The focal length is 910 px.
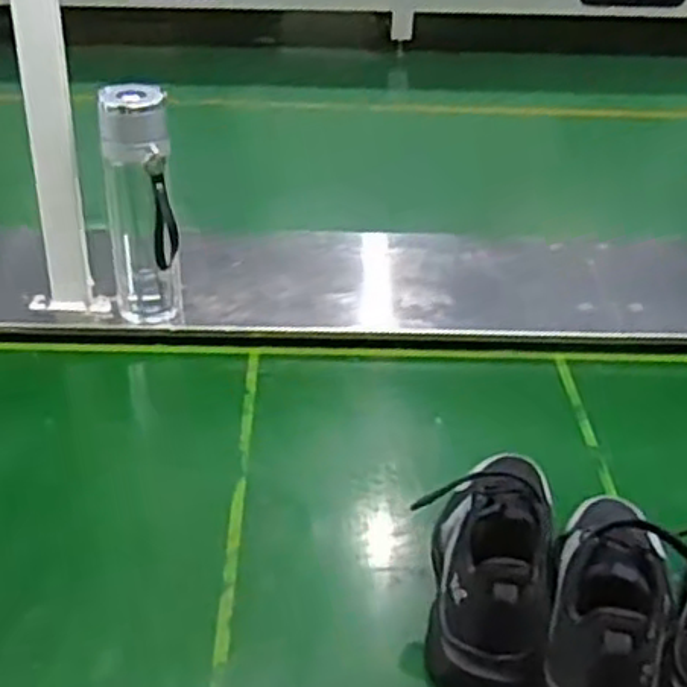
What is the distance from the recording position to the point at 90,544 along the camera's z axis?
0.734m

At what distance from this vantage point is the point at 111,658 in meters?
0.653

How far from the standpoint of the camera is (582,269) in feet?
3.696

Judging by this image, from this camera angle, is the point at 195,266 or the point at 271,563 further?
the point at 195,266

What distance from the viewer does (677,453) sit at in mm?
948

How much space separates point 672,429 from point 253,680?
54.3cm

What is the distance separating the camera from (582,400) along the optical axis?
3.143 feet

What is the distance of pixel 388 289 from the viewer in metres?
1.114

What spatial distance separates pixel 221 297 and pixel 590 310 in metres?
0.436

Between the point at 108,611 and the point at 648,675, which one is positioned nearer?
the point at 648,675

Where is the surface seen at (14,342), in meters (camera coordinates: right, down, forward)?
(-0.373, -0.001, 1.016)

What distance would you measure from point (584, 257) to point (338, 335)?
0.334m

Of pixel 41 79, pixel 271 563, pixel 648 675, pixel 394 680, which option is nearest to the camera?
pixel 648 675

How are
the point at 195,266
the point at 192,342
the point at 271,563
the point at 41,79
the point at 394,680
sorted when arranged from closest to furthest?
the point at 394,680 → the point at 271,563 → the point at 41,79 → the point at 192,342 → the point at 195,266

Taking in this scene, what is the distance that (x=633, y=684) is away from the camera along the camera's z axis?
574mm

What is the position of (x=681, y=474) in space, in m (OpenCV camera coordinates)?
(0.339, 0.133, 0.933)

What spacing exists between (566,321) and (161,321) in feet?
1.499

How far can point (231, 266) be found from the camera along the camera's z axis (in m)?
1.176

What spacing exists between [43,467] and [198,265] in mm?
412

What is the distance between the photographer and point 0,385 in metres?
0.923

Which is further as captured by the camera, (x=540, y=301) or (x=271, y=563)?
(x=540, y=301)

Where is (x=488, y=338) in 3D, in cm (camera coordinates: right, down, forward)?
(16.2, -0.5, 103.3)

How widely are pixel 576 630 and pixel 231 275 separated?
70.4 cm
